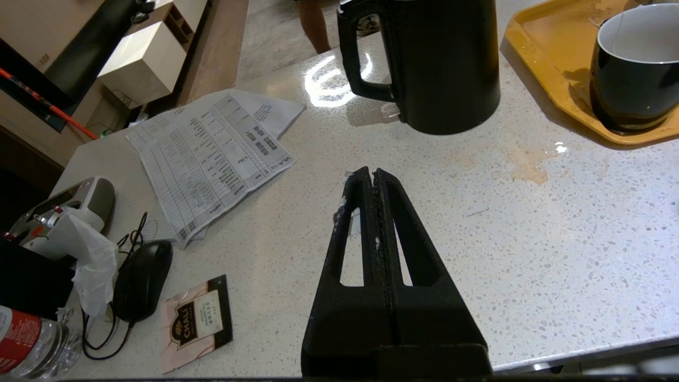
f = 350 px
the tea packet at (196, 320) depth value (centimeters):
42.1
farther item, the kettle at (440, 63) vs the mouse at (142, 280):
mouse
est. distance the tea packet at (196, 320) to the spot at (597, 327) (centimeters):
41.4
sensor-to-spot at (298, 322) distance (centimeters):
37.6
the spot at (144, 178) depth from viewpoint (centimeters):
62.9
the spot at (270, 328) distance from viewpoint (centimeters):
38.3
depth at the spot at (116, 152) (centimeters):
71.7
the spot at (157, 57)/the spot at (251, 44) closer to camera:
spot at (157, 57)
